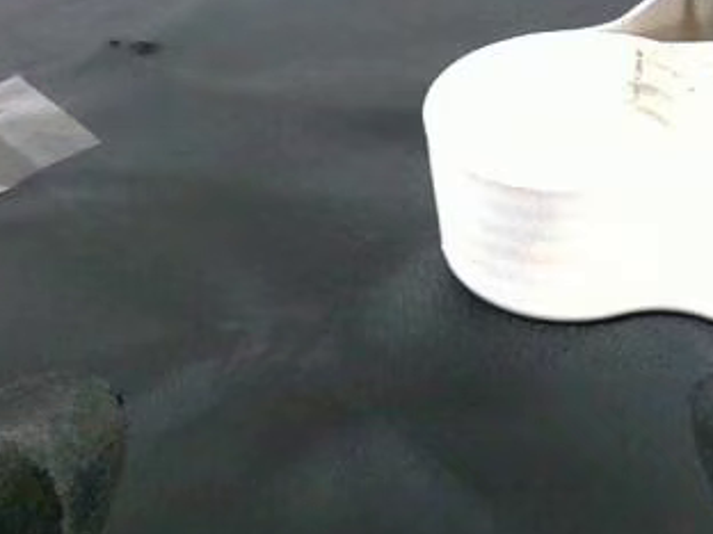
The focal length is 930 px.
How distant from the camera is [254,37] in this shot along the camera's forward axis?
0.967ft

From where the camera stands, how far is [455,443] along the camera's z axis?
6.56 inches

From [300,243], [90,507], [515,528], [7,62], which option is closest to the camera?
[90,507]

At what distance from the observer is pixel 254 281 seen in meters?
0.207

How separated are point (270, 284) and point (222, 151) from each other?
0.190 ft

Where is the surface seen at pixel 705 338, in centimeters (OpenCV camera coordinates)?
(6.7, 1.4, 17.9)

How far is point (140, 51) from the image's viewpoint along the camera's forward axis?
0.301 m

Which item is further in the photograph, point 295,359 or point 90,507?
point 295,359

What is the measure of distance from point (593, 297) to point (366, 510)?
0.062m

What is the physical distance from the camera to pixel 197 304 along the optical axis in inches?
7.99

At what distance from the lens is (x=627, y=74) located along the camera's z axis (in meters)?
0.184

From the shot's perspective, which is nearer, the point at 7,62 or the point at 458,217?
the point at 458,217

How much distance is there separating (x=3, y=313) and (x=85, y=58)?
4.94 inches

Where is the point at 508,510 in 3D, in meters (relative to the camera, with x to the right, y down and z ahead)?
(0.025, 0.041, 0.155)

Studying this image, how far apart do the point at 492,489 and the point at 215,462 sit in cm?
5.1

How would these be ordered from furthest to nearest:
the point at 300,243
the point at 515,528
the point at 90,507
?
the point at 300,243
the point at 515,528
the point at 90,507

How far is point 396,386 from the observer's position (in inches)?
7.03

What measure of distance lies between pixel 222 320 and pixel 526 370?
65 mm

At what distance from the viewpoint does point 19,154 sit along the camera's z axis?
0.264m

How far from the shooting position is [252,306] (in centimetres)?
20.1

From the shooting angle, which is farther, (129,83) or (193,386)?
(129,83)

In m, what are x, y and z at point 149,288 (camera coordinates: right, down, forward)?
(-0.047, 0.005, 0.208)

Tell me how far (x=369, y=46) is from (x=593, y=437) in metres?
0.155
